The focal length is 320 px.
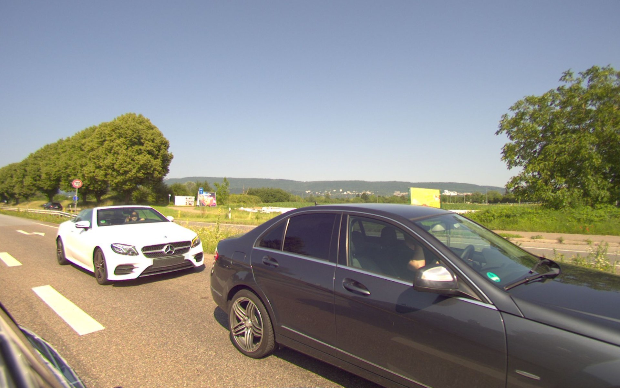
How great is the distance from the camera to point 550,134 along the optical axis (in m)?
24.5

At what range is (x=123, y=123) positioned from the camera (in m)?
54.8

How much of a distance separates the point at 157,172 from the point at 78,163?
41.4 ft

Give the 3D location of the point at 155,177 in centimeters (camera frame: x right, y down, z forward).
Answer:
(-2531, -258, 5435)

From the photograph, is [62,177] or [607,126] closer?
[607,126]

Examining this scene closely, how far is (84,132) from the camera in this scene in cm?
6552

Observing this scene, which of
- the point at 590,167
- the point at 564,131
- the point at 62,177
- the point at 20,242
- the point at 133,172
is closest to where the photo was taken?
the point at 20,242

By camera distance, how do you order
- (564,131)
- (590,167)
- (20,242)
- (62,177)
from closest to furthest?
(20,242) < (590,167) < (564,131) < (62,177)

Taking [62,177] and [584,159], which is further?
[62,177]

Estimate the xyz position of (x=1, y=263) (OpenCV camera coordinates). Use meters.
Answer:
(-7.43, 1.67, 7.87)

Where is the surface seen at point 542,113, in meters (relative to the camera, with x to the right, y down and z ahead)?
(17.21, -5.59, 23.32)

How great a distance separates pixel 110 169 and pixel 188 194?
78.1ft

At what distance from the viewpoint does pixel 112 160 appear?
165 ft

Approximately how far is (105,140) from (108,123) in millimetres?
4912

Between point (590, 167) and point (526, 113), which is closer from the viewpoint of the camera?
point (590, 167)

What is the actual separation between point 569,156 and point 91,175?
59.3m

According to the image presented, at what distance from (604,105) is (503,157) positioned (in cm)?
692

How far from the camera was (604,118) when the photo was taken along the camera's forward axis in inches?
767

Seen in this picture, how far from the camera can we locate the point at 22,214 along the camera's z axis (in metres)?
32.5

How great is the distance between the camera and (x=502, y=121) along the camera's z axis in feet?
80.4

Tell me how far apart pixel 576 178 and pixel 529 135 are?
4074 mm

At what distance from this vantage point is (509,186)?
22.5 m

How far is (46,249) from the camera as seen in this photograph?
1007 centimetres
